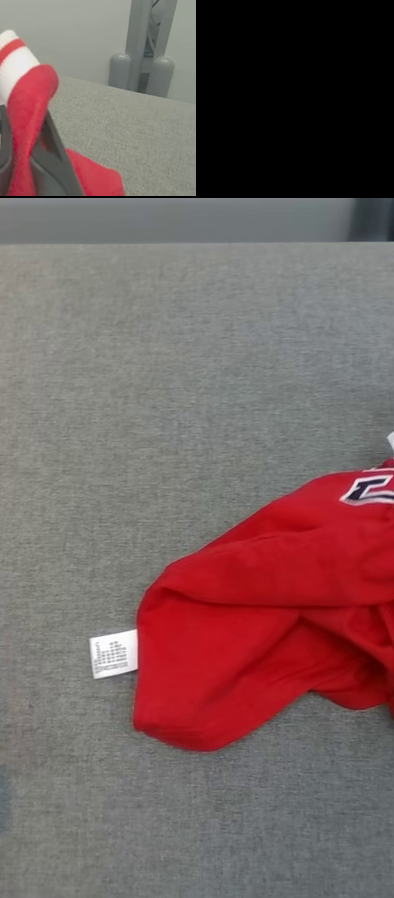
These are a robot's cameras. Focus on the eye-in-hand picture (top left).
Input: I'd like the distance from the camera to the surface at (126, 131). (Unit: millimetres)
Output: Depth: 306 millimetres.
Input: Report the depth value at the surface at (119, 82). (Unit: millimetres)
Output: Its depth is about 671 millimetres.
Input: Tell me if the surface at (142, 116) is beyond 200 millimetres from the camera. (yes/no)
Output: Yes.
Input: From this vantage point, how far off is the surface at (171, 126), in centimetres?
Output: The depth is 32.2 centimetres.
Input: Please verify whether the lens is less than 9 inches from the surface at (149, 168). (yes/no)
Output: No.
